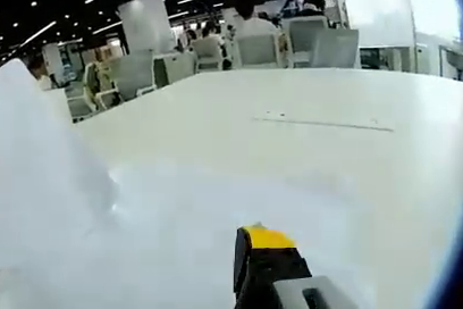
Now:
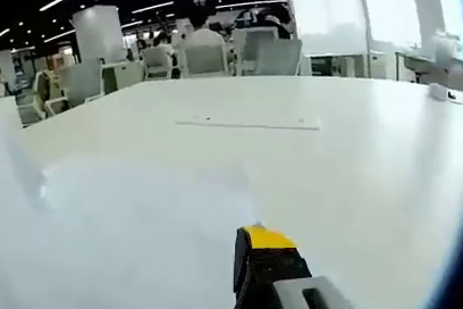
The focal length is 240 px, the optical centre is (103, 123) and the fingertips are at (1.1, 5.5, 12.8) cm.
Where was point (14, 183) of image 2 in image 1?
[69, 186]
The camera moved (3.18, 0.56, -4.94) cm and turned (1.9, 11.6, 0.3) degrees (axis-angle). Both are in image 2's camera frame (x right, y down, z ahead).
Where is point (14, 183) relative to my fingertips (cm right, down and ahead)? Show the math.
Match in image 1: (69, 186)
Lens distortion: too large to triangulate
Estimated depth ≈ 30.6 cm
Right of the camera ≈ -12.3 cm
Down from the camera ≈ 8.2 cm
Offset = (right, down, depth) - fingertips = (-12.3, 8.2, 30.6) - (1.1, 5.5, 12.8) = (-13.4, 2.7, 17.8) cm
Is that point where the fingertips would close? no
